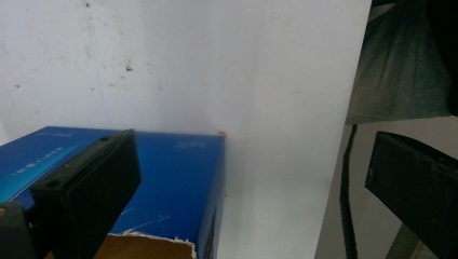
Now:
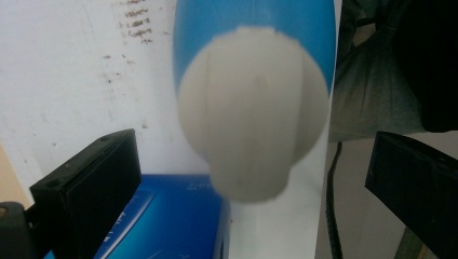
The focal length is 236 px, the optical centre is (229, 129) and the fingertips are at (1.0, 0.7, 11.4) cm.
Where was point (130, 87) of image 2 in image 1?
[113, 15]
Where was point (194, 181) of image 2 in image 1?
[186, 140]
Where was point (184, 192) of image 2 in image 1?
[172, 152]
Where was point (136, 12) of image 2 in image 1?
out of view
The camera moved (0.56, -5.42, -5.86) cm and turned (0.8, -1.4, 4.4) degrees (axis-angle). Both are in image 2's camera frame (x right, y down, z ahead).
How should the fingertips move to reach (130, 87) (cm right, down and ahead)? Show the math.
Match in image 1: (113, 15)
Lens distortion: small
Corrected for the turn = (113, 15) rotated by (-0.8, 1.4, -4.4) degrees = (113, 29)
Shift in y = 29 − 87 = -58 px
Pixels from centre = 29 − 129 = -100 px
Depth = (focal length × move down − pixels from centre × move ahead) / shift = (236 × (-5.42) − (-100) × (-5.86)) / (-58) = (-1279.12 − 586) / (-58) = -1865.12 / (-58) = 32.2 cm
Right of the camera ≈ -13.7 cm
Down from the camera ≈ -5.8 cm
From the fingertips = (right, down, depth) − fingertips = (-13.7, -5.8, 32.2) − (1.0, 0.7, 11.4) = (-14.7, -6.5, 20.8) cm
Between the fingers? no
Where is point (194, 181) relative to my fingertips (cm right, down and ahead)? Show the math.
Match in image 1: (186, 140)
Lens distortion: small
Corrected for the turn = (186, 140) rotated by (-0.8, 1.4, -4.4) degrees = (193, 146)
Shift in y = 146 − 181 = -35 px
Pixels from centre = 146 − 129 = 17 px
Depth = (focal length × move down − pixels from centre × move ahead) / shift = (236 × (-5.42) − 17 × (-5.86)) / (-35) = (-1279.12 − (-99.62)) / (-35) = -1179.5 / (-35) = 33.7 cm
Right of the camera = (x − centre x) × depth / focal length = (194 − 229) × 33.7 / 236 = -5.0 cm
Down from the camera = (y − centre y) × depth / focal length = (181 − 129) × 33.7 / 236 = 7.4 cm
From the fingertips = (right, down, depth) − fingertips = (-5.0, 7.4, 33.7) − (1.0, 0.7, 11.4) = (-6.0, 6.7, 22.3) cm
Between the fingers? no
